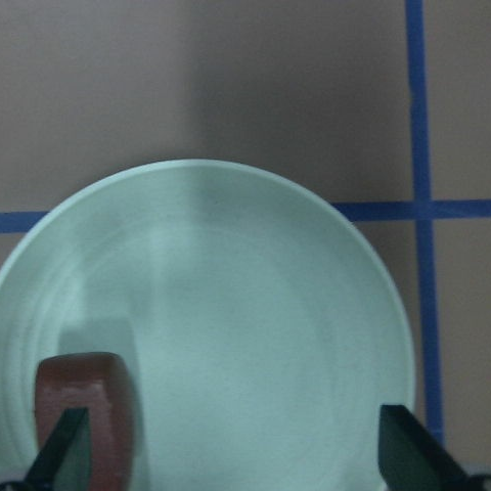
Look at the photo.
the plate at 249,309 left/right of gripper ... right
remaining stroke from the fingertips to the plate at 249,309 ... 75 millimeters
